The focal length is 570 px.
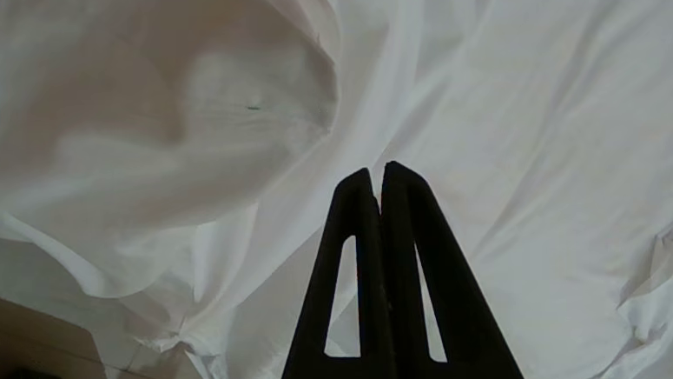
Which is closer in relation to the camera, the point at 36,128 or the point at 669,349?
the point at 36,128

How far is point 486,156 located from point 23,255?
659 millimetres

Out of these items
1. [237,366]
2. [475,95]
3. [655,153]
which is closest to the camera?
[475,95]

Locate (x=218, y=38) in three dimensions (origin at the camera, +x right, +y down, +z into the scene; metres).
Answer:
(-0.035, -0.045, 0.170)

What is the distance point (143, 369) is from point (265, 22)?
2.950 feet

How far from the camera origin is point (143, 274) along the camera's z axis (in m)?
0.295

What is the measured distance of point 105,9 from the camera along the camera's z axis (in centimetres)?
18.6

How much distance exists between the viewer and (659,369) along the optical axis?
0.759m

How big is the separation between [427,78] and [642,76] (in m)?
0.379

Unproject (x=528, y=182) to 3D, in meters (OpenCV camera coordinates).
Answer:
(0.169, -0.006, 0.501)

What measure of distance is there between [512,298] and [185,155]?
44.6 centimetres

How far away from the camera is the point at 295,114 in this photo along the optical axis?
0.178 meters

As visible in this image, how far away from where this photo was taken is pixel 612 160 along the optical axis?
2.002ft

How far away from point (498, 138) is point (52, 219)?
1.097 ft

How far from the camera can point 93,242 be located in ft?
0.855

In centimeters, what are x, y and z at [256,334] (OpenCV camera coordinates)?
(-7.3, 13.2, 51.1)

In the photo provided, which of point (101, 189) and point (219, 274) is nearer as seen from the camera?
point (101, 189)

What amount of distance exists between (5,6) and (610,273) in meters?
0.657

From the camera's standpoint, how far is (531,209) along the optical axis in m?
0.517

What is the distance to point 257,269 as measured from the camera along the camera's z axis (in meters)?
0.398

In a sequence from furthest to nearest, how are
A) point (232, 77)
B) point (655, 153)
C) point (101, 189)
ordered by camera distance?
point (655, 153) > point (101, 189) > point (232, 77)

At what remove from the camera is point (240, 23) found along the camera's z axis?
6.62 inches

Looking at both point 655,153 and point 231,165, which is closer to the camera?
point 231,165
